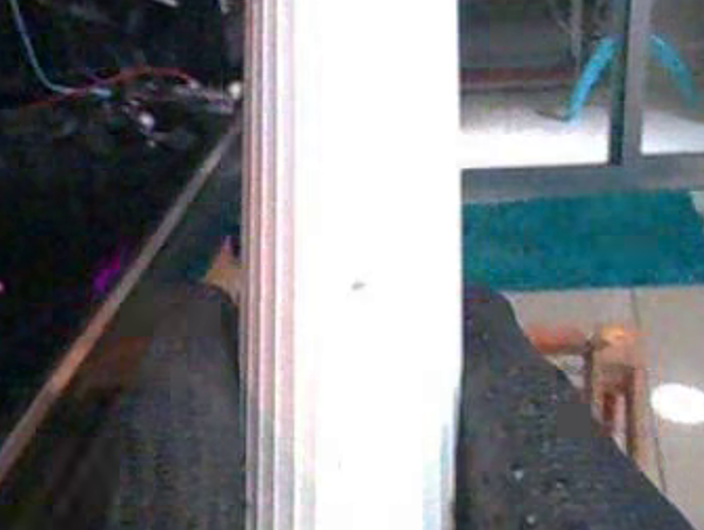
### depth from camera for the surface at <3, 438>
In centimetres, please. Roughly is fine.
It's about 37 cm away.

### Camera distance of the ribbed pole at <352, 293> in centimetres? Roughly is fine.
The depth is 7 cm.

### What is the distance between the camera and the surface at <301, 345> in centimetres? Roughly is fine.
Somewhere near 7 cm.

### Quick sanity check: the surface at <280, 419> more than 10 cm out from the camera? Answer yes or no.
no

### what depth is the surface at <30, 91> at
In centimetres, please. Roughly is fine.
Somewhere near 70 cm.

